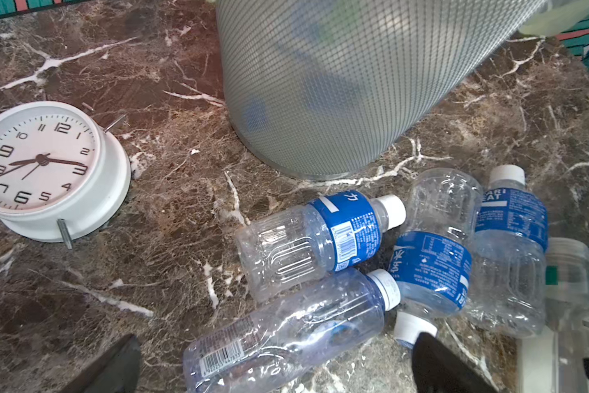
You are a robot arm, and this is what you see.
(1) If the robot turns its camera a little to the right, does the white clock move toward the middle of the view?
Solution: no
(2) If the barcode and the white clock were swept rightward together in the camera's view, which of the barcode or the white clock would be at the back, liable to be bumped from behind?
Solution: the white clock
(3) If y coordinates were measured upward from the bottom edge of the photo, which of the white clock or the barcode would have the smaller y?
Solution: the barcode
